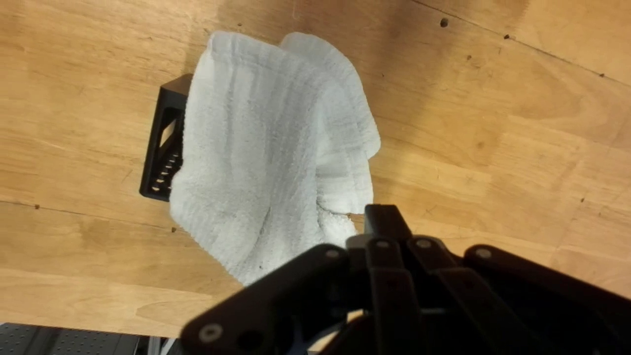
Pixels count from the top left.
Seen from the camera, point (394, 24) lies at a depth of 37.6 centimeters.
The direct distance between point (499, 101) and point (200, 100) works out to 35.3 centimeters.
The z-distance from the camera to point (372, 58) is 38.4 centimeters.
